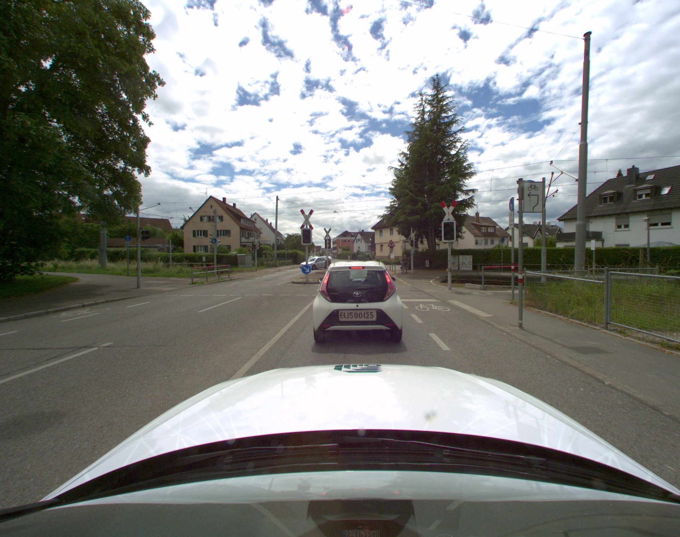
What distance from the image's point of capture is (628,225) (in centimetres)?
2932

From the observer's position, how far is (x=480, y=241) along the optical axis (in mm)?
56608

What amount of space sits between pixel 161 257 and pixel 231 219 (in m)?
18.2

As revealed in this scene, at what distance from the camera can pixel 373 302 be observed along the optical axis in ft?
16.6

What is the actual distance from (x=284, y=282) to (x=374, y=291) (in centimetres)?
1374

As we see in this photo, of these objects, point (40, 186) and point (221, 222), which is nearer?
point (40, 186)

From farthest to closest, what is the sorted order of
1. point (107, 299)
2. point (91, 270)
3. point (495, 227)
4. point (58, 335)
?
point (495, 227) > point (91, 270) > point (107, 299) > point (58, 335)

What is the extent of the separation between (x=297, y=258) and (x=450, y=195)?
3514 centimetres

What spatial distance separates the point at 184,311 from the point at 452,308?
790 centimetres

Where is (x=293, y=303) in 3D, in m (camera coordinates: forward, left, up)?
(9.78, 1.53, -1.14)

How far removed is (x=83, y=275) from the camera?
912 inches

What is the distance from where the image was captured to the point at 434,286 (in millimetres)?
15706

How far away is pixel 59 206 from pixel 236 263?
24966 mm

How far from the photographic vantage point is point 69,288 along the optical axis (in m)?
14.4

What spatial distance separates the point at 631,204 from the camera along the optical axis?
2887 cm

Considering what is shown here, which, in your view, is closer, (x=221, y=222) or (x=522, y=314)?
(x=522, y=314)

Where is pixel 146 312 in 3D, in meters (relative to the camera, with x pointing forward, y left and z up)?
(8.80, 5.65, -1.25)

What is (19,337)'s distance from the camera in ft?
20.5

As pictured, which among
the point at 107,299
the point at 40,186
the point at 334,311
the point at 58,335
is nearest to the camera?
the point at 334,311

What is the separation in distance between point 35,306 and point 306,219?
11588 millimetres

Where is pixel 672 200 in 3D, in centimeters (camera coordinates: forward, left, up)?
(2582, -3202, 647)

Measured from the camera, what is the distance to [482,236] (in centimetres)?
5607

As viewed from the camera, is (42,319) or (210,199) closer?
(42,319)
